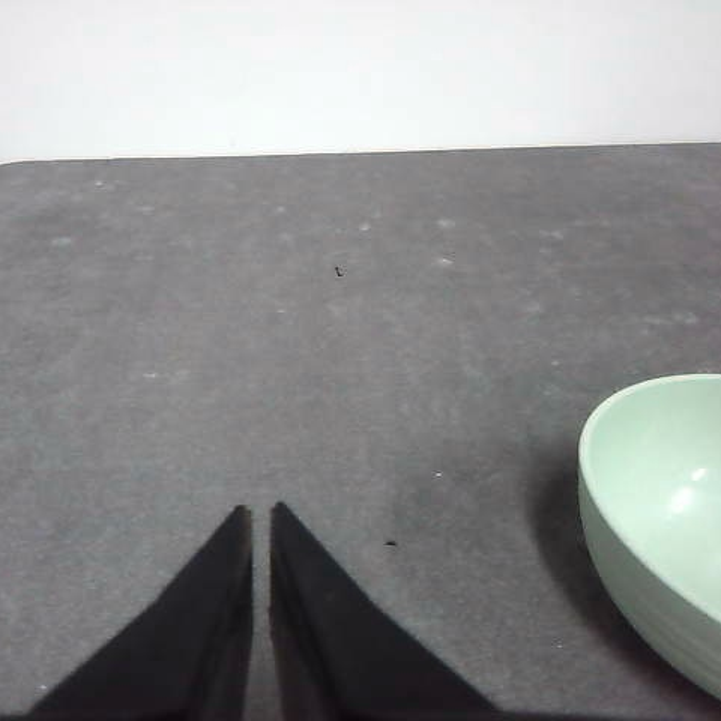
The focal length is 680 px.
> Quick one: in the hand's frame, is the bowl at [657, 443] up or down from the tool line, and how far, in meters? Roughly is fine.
down by 0.05
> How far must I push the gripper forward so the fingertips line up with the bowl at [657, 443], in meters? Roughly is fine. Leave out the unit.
0.13
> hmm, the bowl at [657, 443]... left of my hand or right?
right
